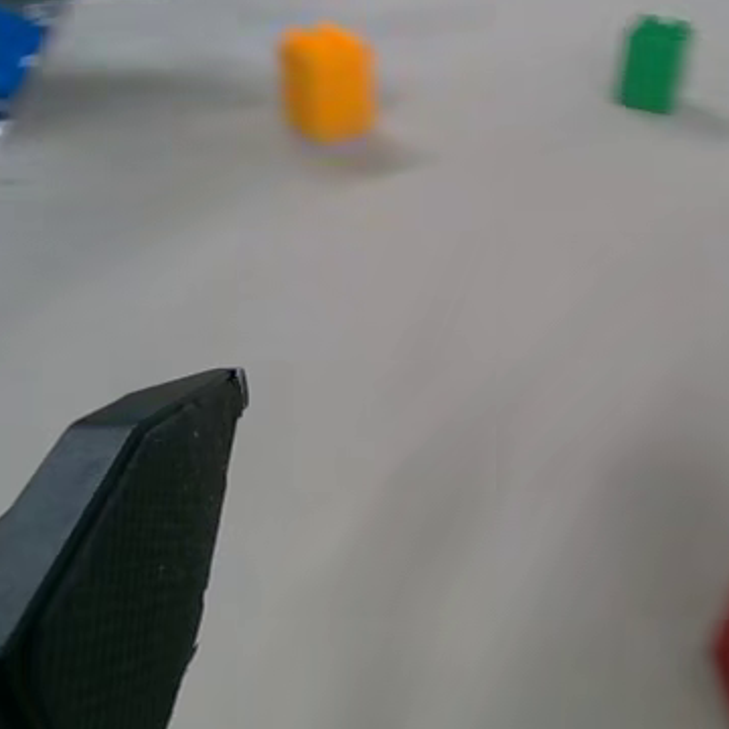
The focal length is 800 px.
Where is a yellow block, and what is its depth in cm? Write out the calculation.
Location: (327, 63)
Edge pixels: (323, 23), (331, 140)
Size in the image = √((331 − 323)² + (140 − 23)²) = 117 px
Actual size ≈ 5.2 cm
Distance from the camera = focal length × actual size / size in the image = 800 × 5.2 / 117 = 35.6 cm
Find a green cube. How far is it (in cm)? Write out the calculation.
Location: (655, 43)
Edge pixels: (643, 110), (662, 19)
Size in the image = √((662 − 643)² + (110 − 19)²) = 93 px
Actual size ≈ 4.7 cm
Distance from the camera = focal length × actual size / size in the image = 800 × 4.7 / 93 = 40.4 cm
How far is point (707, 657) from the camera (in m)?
0.169
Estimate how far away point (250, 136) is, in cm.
36.5
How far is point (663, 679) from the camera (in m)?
0.165
